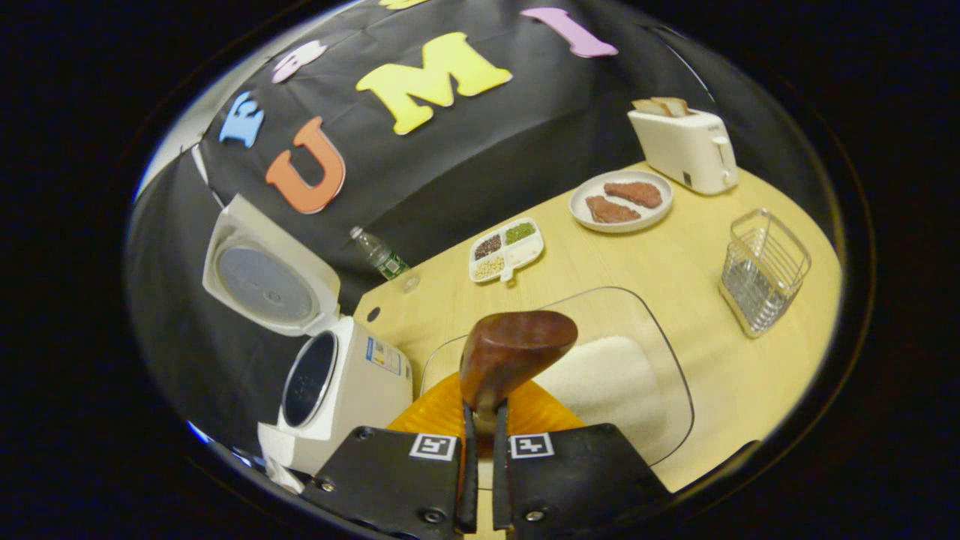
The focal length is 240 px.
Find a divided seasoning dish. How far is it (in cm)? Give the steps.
Position in the image: (505, 250)
Opposite edges: (469, 270), (542, 236)
Size in pixels = √((542 - 469)² + (270 - 236)²) = 81 px
Actual size ≈ 17.2 cm
Distance from the camera = focal length · actual size / size in pixels = 240 · 17.2 / 81 = 51.0 cm
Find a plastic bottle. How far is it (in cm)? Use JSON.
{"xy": [385, 259], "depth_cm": 55.0}
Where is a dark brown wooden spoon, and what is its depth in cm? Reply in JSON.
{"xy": [518, 340], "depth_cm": 6.6}
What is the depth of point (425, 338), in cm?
44.0
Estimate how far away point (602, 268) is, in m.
0.337
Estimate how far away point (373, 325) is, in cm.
60.2
